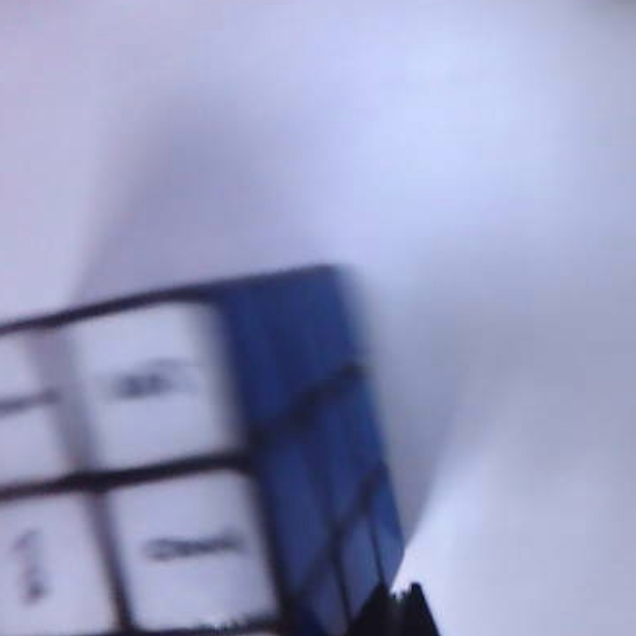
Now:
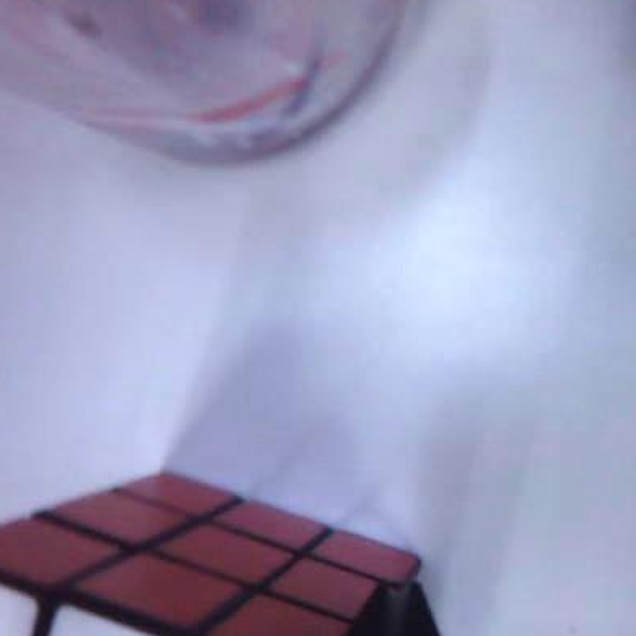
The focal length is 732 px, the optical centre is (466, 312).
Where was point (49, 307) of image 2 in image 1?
out of view
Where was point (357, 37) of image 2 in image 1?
out of view
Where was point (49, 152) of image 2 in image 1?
out of view
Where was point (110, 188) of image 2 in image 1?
out of view
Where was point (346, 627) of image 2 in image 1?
on the gripper
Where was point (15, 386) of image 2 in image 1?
out of view
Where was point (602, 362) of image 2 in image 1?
[395, 86]
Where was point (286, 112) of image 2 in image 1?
out of view
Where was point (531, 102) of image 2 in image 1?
out of view
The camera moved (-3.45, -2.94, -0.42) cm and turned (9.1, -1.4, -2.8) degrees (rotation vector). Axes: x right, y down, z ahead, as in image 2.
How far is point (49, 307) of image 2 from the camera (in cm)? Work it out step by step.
Match in image 1: out of view, so can't triangulate
Depth ≈ 15.6 cm
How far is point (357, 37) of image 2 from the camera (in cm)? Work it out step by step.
Match in image 1: out of view, so can't triangulate
Depth ≈ 14.3 cm
